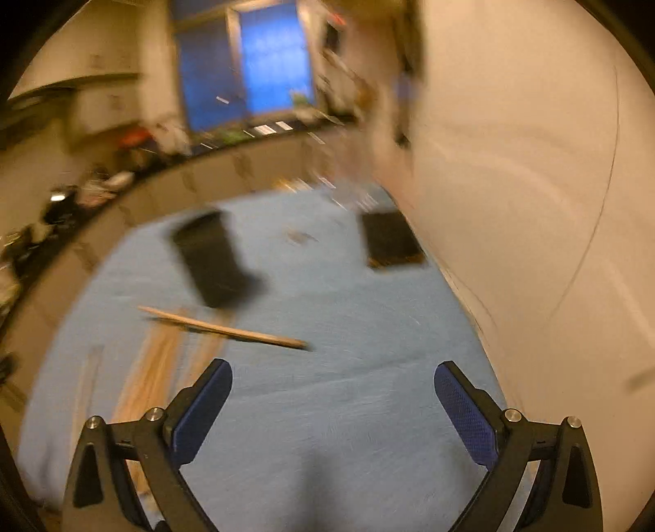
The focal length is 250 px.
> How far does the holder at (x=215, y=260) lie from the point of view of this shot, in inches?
Approximately 11.1 in.
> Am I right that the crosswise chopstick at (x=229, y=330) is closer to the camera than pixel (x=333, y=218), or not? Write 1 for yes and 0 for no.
1
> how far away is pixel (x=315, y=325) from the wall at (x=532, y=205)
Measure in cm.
approx 28.4 cm
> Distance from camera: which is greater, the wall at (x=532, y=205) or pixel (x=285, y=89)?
My answer is pixel (x=285, y=89).
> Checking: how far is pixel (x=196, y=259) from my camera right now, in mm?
The camera is 261 mm from pixel (x=196, y=259).
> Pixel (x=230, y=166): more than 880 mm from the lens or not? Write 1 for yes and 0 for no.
1
